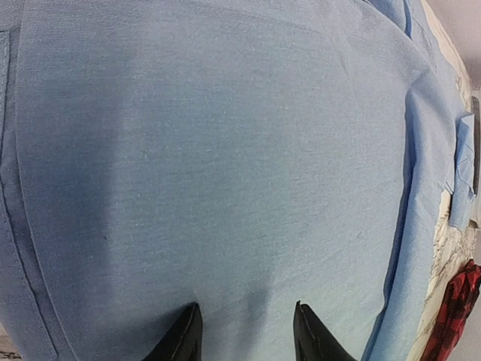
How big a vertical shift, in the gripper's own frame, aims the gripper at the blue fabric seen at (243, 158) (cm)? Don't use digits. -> Up: six centimetres.
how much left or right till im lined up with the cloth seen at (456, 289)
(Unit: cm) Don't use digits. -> Right: thirty-six centimetres.
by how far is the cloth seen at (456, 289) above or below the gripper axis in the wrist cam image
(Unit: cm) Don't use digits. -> Down: twenty centimetres.
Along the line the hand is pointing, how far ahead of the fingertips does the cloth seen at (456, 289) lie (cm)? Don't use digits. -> Fourteen centimetres.
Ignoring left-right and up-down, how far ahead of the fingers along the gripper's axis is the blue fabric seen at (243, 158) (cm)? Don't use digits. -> Three centimetres.
